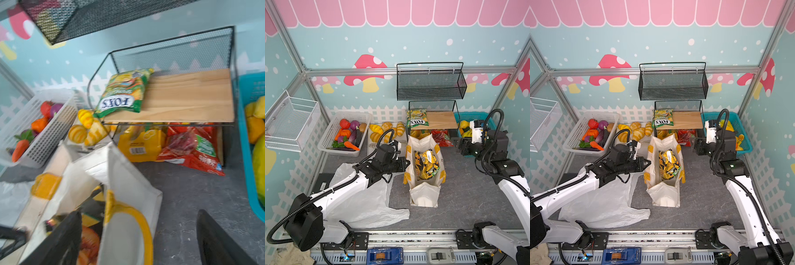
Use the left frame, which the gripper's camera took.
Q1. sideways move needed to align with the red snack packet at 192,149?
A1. Right 13.4 centimeters.

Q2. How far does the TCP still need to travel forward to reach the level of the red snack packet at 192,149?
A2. About 25.7 centimeters.

